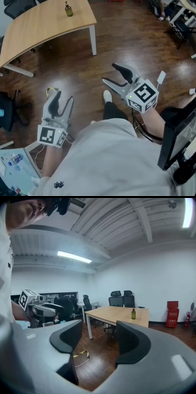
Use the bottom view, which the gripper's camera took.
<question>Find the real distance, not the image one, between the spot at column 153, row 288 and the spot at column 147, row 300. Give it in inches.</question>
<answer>15.8 in</answer>
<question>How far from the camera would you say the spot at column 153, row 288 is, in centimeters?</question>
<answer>124.2 cm</answer>
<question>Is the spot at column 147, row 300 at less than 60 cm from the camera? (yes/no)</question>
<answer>No</answer>
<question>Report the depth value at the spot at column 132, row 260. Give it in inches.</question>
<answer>61.6 in</answer>
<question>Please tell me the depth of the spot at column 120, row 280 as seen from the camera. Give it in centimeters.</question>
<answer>197.6 cm</answer>
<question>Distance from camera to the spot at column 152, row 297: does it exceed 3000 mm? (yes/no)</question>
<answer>No</answer>
